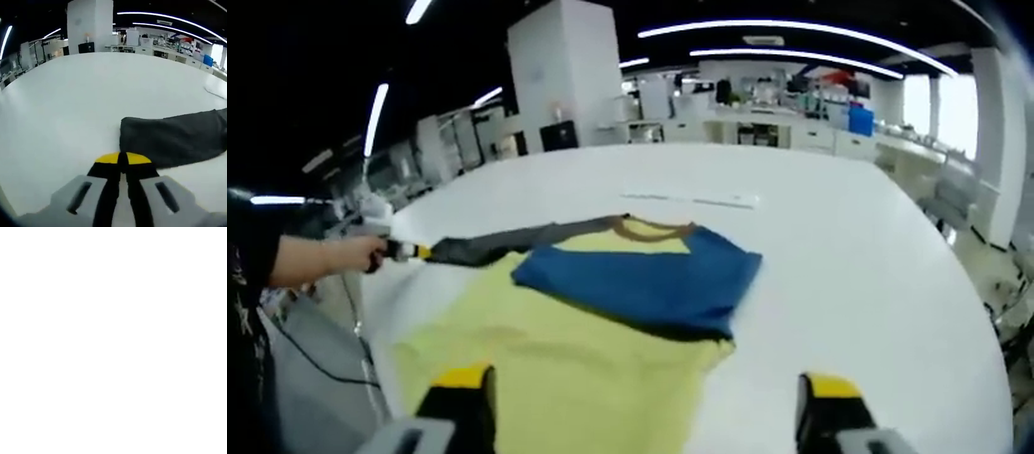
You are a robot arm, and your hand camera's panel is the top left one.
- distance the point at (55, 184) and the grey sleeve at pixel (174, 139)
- I get 7.9 in.
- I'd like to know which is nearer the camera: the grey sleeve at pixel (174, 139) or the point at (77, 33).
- The grey sleeve at pixel (174, 139), it seems.
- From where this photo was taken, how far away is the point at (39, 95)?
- Around 11.6 in.
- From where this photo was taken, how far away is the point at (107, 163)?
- 3.5 in from the camera.
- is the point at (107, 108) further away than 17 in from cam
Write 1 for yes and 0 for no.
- 0
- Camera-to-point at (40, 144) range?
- It's about 5.7 in away.
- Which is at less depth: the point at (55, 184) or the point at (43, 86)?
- The point at (55, 184) sits closer.
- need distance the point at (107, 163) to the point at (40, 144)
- 5.7 in or so.
